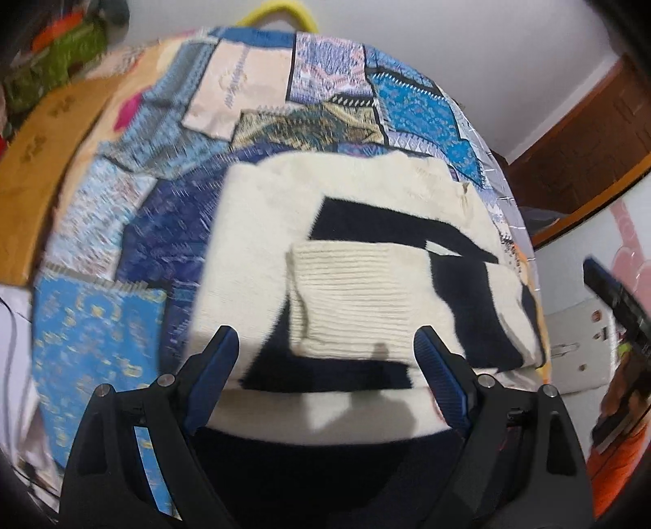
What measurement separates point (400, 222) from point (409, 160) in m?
0.10

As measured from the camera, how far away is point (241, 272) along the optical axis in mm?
149

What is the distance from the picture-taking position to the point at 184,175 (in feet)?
0.72

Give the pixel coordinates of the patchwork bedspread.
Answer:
[97,325]

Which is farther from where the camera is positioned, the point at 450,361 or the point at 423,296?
the point at 423,296

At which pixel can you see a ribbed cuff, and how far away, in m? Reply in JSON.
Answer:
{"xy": [358, 293], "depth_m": 0.163}

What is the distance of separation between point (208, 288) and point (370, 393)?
4.70 inches

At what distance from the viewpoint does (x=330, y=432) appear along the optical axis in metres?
0.12

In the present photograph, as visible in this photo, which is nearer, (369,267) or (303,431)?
(303,431)

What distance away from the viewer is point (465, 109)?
1348mm

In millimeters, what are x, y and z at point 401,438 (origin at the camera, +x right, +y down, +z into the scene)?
(46, 108, 121)

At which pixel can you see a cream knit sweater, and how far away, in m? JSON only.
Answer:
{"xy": [265, 227], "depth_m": 0.167}

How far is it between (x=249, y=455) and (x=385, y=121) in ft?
1.47

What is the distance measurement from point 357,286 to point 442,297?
8.0 cm

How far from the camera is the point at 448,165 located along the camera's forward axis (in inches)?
13.44

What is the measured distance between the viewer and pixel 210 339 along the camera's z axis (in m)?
0.12

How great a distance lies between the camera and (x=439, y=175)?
0.839ft

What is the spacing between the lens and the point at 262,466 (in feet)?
0.35

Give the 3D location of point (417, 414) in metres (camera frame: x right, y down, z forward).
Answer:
(0.060, 0.099, 0.134)

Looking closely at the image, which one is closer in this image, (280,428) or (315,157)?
(280,428)
